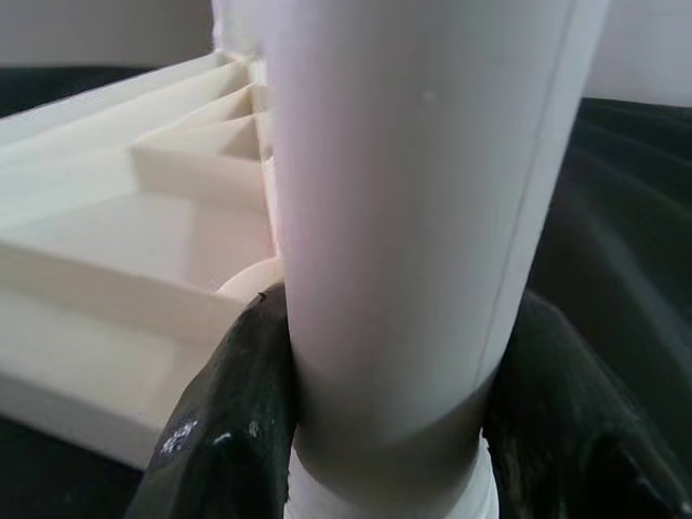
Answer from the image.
**Question:** Estimate, in the real 3D scene, the distance from the spot at [513, 347] to the spot at [595, 362].
**Answer:** Around 0.4 inches

**Question:** how far away is the spot at [321, 357] from the camera in this shot
**Answer:** Around 2.5 inches

**Question:** depth from camera for the spot at [513, 347]
**Answer:** Around 2.6 inches

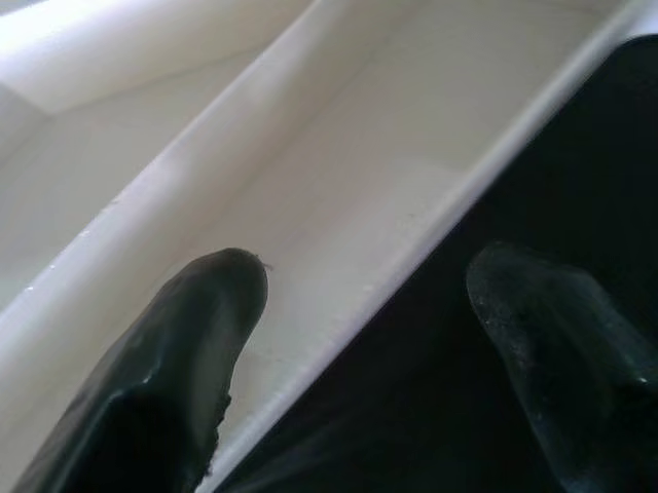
**Question:** Estimate, in the real 3D scene, the distance from the spot at [212, 320] to the spot at [508, 348].
**Answer:** Around 2.2 inches

**Question:** how far away is the spot at [215, 350] from the camera in this shot
**Answer:** Around 2.7 inches

**Question:** depth from camera for the spot at [508, 348]
**Answer:** Around 3.2 inches

